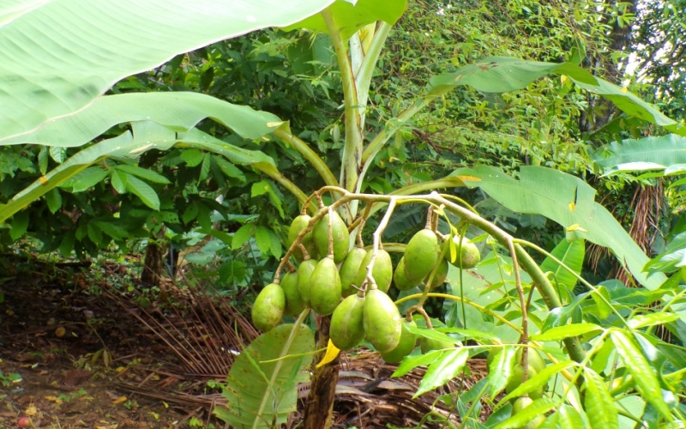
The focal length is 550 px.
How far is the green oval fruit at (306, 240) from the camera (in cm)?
112.1
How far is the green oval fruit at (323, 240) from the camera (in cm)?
106.2
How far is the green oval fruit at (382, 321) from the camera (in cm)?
84.7
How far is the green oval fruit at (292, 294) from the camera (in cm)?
111.2
